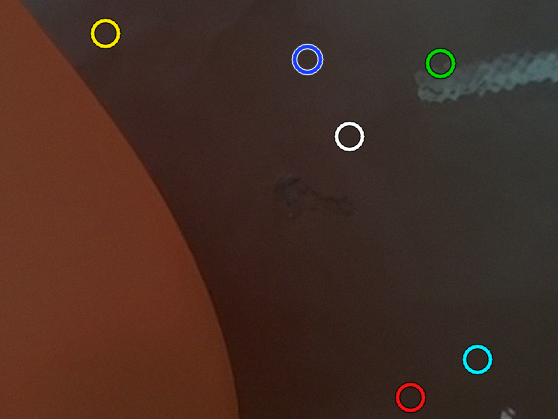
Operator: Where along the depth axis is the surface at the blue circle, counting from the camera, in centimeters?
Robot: 10.9
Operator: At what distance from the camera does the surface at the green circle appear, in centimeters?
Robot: 9.7
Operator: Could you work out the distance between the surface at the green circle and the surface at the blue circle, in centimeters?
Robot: 2.0
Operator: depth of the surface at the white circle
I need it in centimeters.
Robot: 10.7
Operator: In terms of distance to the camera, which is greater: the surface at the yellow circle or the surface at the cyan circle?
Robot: surface at the yellow circle
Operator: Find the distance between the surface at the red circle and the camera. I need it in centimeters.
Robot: 11.1
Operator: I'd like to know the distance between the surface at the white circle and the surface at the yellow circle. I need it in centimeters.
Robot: 5.1
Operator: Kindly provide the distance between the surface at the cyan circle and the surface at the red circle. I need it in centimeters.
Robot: 1.3
